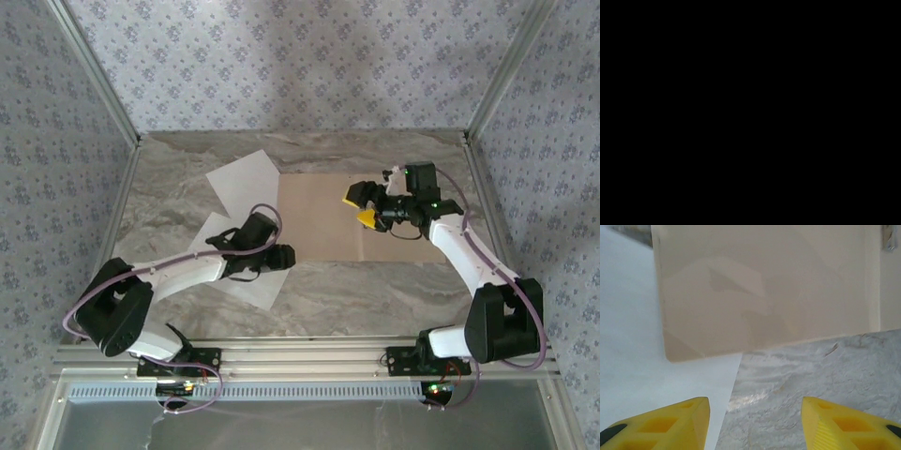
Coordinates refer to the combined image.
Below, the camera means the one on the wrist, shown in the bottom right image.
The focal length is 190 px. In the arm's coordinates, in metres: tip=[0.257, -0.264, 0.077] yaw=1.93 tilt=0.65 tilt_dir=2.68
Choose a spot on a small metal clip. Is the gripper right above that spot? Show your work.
Small metal clip: pixel (888, 239)
Where the gripper would land: (717, 380)
Offset right in the image ~ 0.232 m
Offset up in the image ~ 0.164 m
Image right, in the arm's axes = (cos(yaw), sin(yaw)) = (cos(1.93), sin(1.93)) = (-0.352, 0.936)
Image up, in the arm's axes = (-sin(yaw), cos(yaw)) = (-0.936, -0.352)
Move = offset right * image right + offset up * image up = 0.232 * (-0.352, 0.936) + 0.164 * (-0.936, -0.352) = (-0.235, 0.159) m
Goal = tip + move = (0.257, -0.264) + (-0.235, 0.159) = (0.022, -0.105) m
Length of the move = sqrt((-0.235)**2 + 0.159**2) = 0.284 m
Lined up (within 0.02 m)? 0.284 >= 0.02, so no
